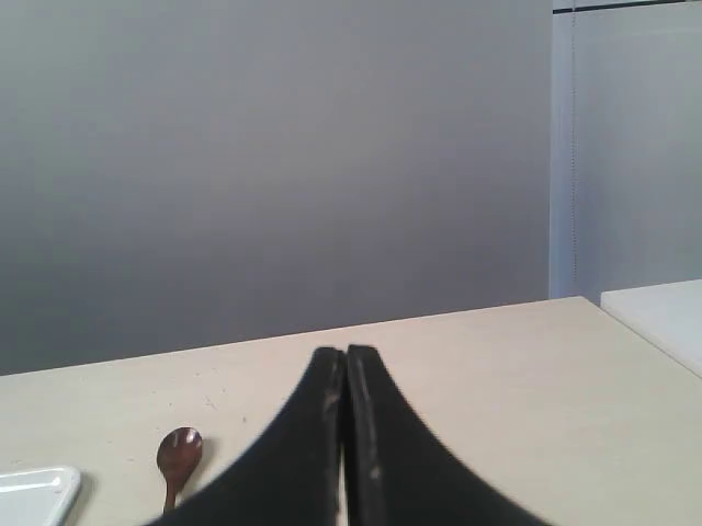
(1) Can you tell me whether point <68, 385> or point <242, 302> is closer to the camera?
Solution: point <68, 385>
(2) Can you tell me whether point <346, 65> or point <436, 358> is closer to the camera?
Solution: point <436, 358>
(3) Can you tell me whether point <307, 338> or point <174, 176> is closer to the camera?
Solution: point <307, 338>
